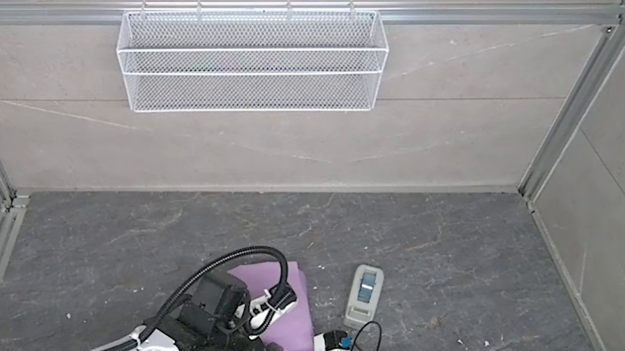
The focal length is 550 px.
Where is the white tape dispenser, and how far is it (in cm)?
(364, 297), 100.9 cm
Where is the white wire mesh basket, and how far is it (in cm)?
(338, 66), 90.1 cm
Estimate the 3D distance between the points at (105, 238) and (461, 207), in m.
0.771
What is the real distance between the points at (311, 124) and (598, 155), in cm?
55.4
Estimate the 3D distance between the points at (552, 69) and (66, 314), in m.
1.027
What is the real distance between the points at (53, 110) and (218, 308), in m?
0.626
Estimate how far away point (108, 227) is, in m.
1.167
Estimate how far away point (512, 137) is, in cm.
115.8
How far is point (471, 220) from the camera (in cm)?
118.4
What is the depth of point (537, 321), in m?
1.026
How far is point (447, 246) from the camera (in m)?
1.139
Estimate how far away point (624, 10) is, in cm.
92.0
